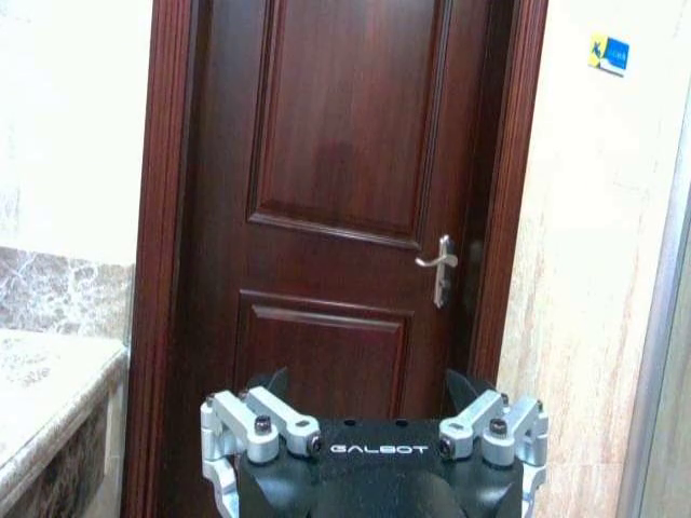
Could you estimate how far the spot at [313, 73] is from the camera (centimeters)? Approx. 83 cm.
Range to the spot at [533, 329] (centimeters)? Approx. 91 cm.
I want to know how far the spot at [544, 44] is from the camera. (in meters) Approx. 0.85 m.
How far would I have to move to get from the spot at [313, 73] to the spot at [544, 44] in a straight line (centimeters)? Approx. 56 cm.
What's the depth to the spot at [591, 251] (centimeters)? Approx. 93 cm.
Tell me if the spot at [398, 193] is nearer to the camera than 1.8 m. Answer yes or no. Yes.
